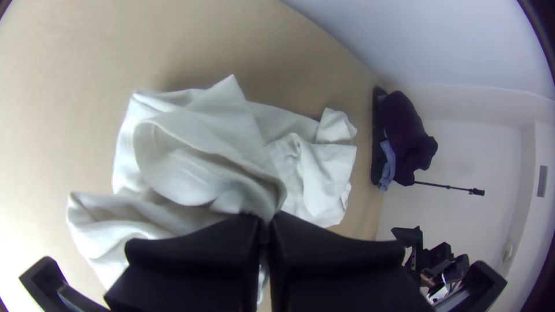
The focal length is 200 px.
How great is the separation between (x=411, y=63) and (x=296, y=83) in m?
0.62

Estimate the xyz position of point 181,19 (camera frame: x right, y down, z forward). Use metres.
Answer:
(-0.097, -0.168, 0.180)

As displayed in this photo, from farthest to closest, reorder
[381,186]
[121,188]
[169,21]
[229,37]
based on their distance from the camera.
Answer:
[381,186], [229,37], [169,21], [121,188]

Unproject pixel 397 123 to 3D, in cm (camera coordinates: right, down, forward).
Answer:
(38.4, -10.5, 47.2)

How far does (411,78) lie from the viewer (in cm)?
68.4

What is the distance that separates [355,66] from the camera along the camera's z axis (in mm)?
451

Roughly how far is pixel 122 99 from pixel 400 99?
0.67m

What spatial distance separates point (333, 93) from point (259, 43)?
0.20m

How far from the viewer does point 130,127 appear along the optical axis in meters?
0.15

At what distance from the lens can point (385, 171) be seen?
0.53 m

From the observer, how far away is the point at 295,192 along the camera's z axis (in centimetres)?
26.7

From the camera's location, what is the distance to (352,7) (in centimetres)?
35.4

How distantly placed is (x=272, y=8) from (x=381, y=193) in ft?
2.34

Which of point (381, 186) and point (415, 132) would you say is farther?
point (381, 186)

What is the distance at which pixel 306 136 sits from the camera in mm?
306

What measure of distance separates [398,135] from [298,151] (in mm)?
404

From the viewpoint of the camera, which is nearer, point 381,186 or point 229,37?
point 229,37

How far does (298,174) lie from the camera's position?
10.50 inches

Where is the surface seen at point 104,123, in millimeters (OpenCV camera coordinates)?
(-156, -36, 147)

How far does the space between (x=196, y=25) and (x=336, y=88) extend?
12.20 inches

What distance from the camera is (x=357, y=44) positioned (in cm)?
53.0

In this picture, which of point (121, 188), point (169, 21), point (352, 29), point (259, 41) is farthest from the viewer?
point (352, 29)
